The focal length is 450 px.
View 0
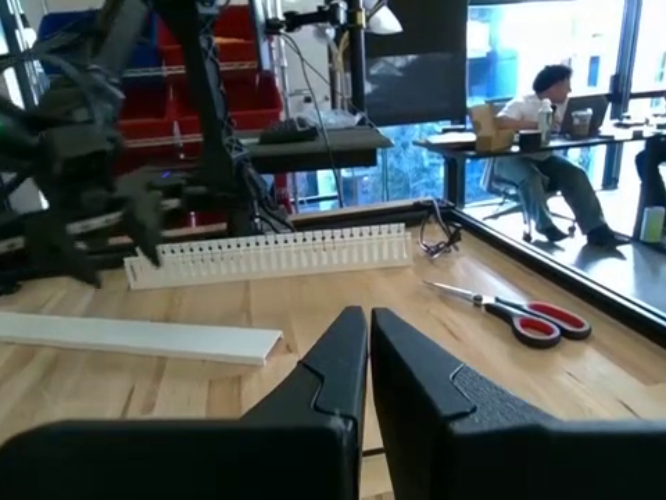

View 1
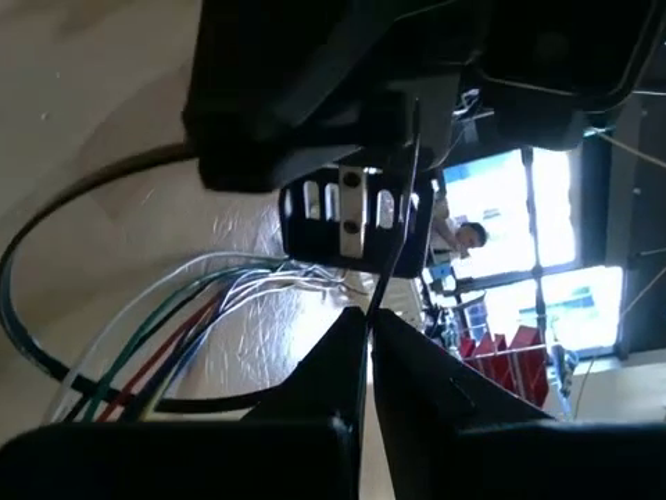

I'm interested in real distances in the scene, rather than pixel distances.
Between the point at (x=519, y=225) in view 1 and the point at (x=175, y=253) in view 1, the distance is 3.8m.
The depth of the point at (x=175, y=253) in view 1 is 0.2m.
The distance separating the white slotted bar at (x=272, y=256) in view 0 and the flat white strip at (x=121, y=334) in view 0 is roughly 0.2m.
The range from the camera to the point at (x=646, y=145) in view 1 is 3.1m.
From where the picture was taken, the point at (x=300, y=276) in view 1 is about 0.3m away.
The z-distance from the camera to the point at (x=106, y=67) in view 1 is 0.2m.
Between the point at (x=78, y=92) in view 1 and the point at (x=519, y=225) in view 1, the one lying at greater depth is the point at (x=519, y=225) in view 1.
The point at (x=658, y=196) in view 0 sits 3.0m from the camera.
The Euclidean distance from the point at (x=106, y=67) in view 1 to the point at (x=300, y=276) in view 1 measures 0.2m.
